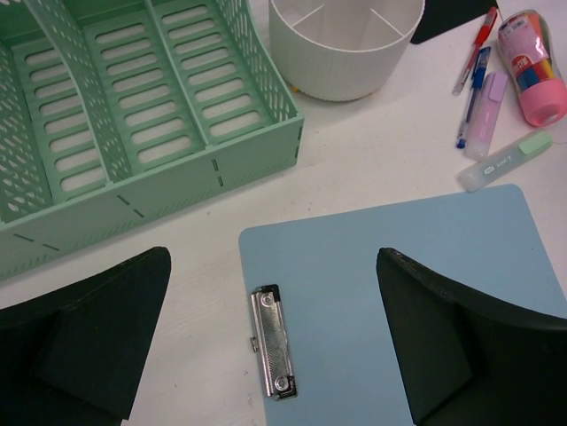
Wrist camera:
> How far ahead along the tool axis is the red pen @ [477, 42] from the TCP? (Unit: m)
0.356m
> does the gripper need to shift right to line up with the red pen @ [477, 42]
yes
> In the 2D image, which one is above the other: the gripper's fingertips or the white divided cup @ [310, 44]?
the white divided cup @ [310, 44]
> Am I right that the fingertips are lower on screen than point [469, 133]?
yes
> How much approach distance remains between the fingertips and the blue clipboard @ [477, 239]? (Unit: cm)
12.4cm
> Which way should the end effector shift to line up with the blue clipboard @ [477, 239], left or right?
right
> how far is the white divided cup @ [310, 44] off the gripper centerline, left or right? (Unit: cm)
2.8cm to the right
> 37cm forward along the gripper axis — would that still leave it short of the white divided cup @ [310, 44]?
no
